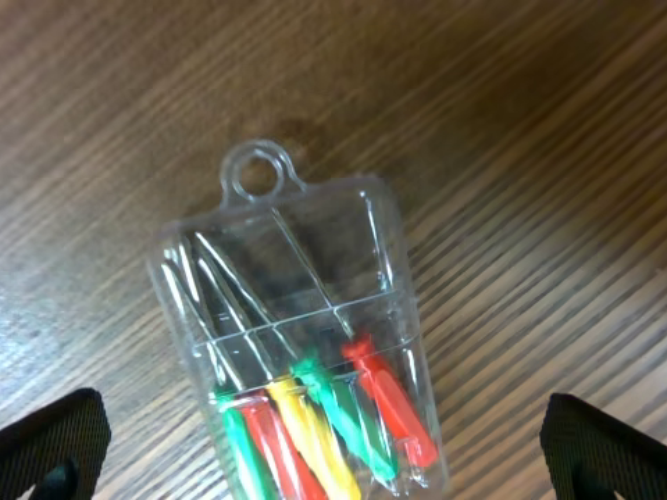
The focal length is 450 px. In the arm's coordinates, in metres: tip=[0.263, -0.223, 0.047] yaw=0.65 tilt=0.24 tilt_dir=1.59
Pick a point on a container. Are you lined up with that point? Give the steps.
Container: pixel (282, 275)
Spot straight below the gripper: (302, 314)
Error right in the picture ~ -0.006 m
Error up in the picture ~ 0.013 m
Picture right, in the arm's axes = (cos(yaw), sin(yaw)) = (cos(0.65), sin(0.65)) = (0.796, 0.605)
Picture up, in the arm's axes = (-sin(yaw), cos(yaw)) = (-0.605, 0.796)
Move = error right * picture right + error up * picture up = -0.006 * (0.796, 0.605) + 0.013 * (-0.605, 0.796) = (-0.013, 0.007) m
Target = tip + move = (0.263, -0.223) + (-0.013, 0.007) = (0.250, -0.216) m
Length of the move = sqrt((-0.013)**2 + 0.007**2) = 0.015 m
Lined up (within 0.02 m)? 0.015 < 0.02, so yes
